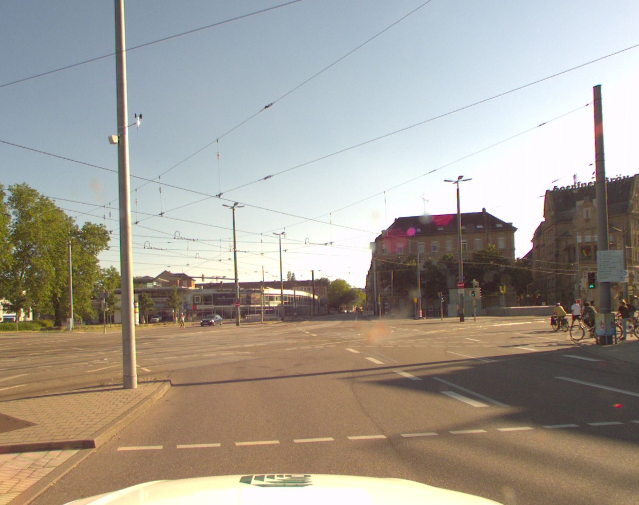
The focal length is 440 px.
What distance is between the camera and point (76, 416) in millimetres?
5585

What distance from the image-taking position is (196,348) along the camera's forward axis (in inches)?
730

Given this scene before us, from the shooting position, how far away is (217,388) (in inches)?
340

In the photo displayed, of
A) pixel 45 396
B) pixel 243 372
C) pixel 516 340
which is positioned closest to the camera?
pixel 45 396

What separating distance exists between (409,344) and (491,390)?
34.7 ft

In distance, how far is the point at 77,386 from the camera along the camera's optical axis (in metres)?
8.61

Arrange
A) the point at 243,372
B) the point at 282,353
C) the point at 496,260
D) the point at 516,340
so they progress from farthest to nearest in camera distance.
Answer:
the point at 496,260 → the point at 516,340 → the point at 282,353 → the point at 243,372

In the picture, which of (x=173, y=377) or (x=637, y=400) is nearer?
(x=637, y=400)

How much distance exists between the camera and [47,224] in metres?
61.3

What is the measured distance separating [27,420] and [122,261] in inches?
136

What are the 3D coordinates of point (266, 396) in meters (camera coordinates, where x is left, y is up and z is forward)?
(1.02, -2.65, 7.84)

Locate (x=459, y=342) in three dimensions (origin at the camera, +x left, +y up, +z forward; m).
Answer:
(-6.13, -4.04, 20.10)

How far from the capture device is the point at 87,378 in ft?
32.4

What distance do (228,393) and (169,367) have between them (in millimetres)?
4571

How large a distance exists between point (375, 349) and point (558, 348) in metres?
6.94

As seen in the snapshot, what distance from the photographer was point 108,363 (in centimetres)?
1326

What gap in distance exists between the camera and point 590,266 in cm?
2297

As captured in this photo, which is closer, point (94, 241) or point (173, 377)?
point (173, 377)

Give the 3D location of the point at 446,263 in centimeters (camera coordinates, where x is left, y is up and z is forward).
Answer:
(-2135, -224, 7883)

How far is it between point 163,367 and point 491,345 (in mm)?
13347

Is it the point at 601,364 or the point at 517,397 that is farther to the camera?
the point at 601,364

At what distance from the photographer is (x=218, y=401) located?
7281 mm

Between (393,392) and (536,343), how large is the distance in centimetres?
1362
